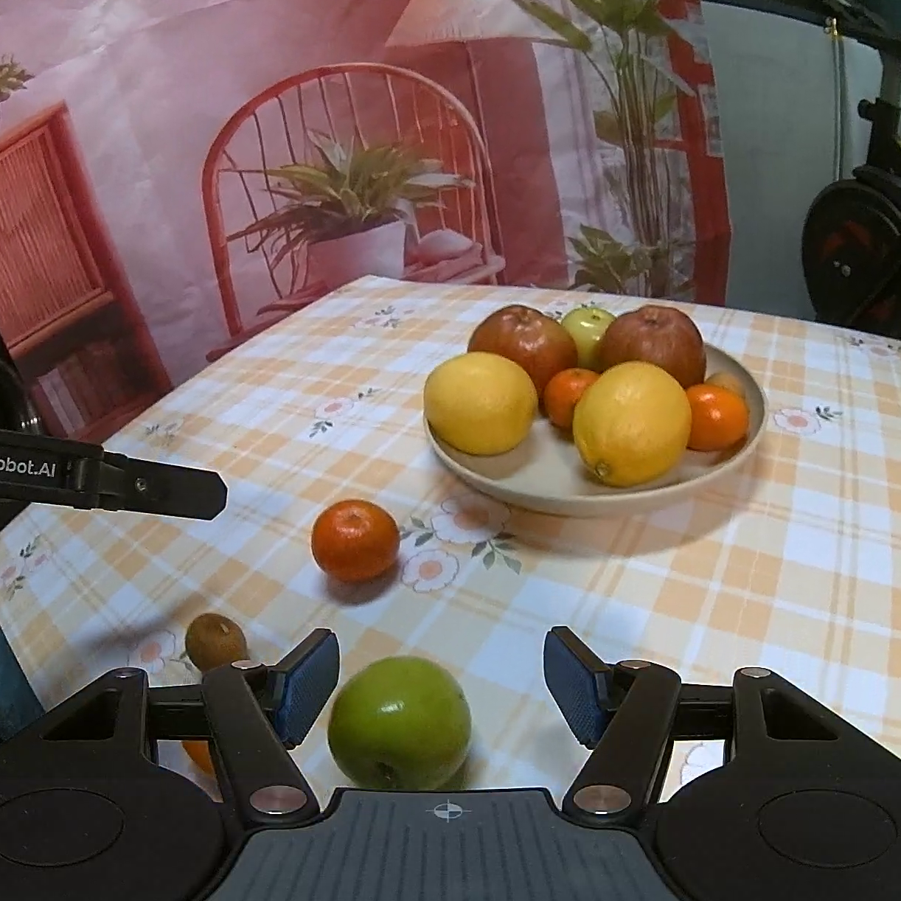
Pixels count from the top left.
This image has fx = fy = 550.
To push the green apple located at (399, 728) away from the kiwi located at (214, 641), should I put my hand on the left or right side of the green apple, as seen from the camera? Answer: left
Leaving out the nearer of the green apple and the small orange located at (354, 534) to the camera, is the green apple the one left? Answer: no
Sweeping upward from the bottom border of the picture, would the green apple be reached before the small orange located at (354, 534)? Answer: yes
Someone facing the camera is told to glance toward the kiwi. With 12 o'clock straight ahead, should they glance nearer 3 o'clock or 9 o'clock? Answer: 3 o'clock
